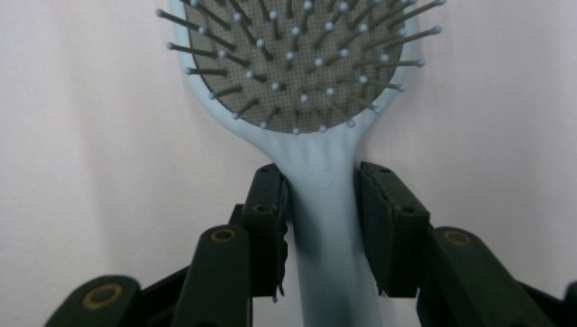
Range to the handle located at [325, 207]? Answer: 84 millimetres
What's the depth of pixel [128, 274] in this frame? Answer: 115 millimetres
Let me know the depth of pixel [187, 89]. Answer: 108 millimetres
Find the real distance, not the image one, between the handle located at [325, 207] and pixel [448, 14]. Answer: 79 millimetres
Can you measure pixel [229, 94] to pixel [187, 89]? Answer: 34 millimetres
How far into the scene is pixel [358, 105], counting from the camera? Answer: 81 millimetres
